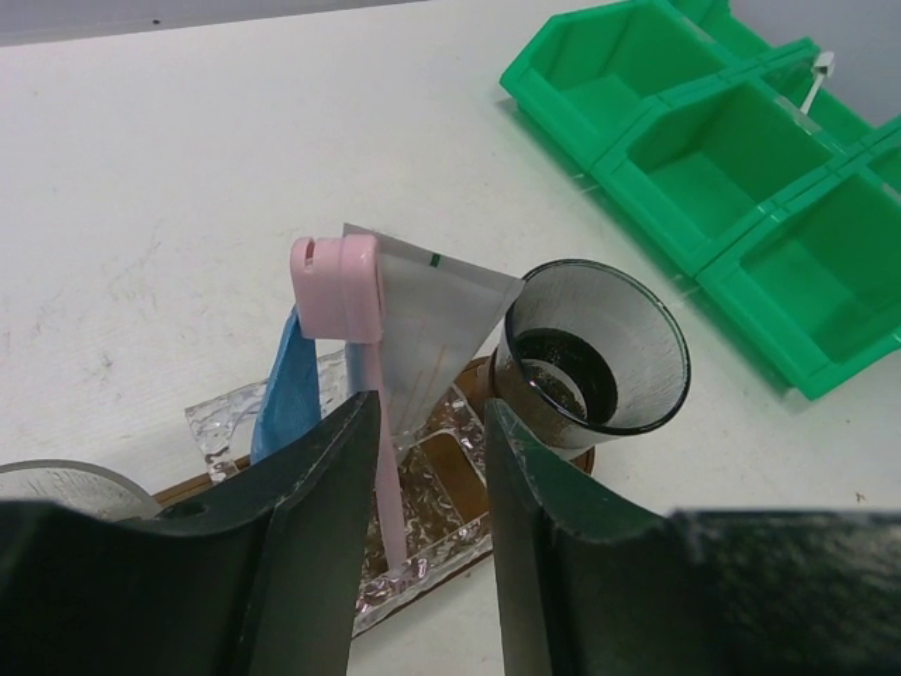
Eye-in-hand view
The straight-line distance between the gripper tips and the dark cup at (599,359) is 153 mm.
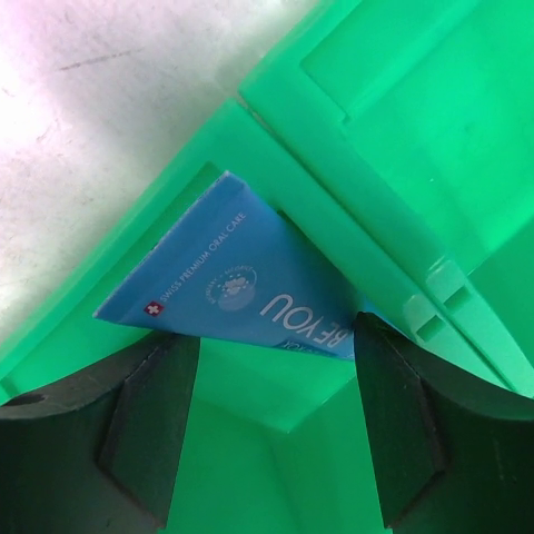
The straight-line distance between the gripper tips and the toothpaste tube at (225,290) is 45 mm.
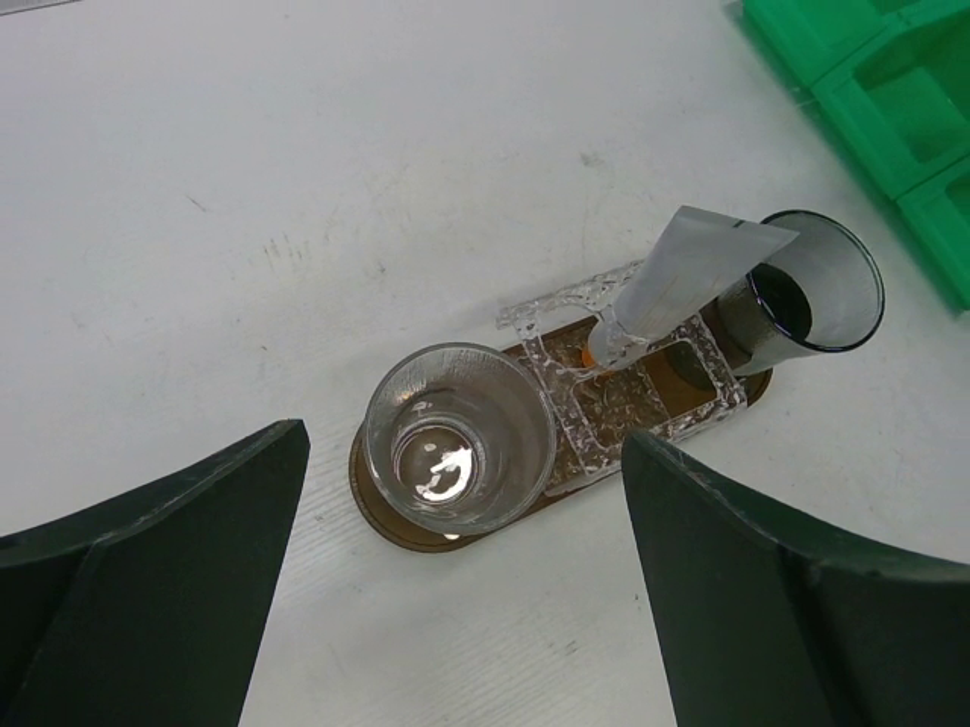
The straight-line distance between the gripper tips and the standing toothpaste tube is 163 mm.
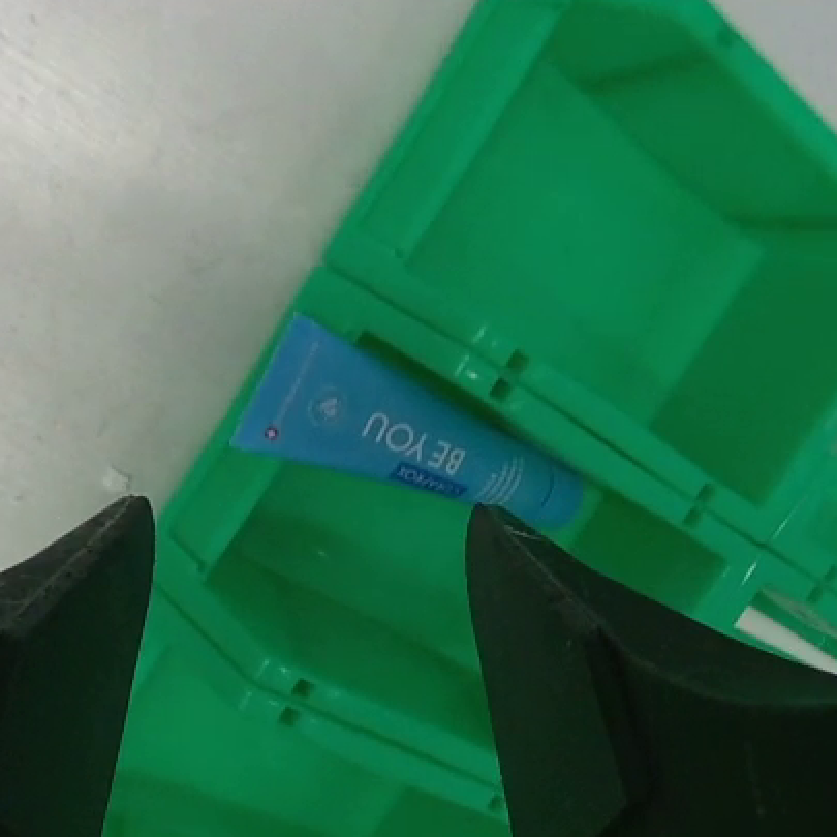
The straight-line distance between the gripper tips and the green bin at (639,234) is 241 mm.
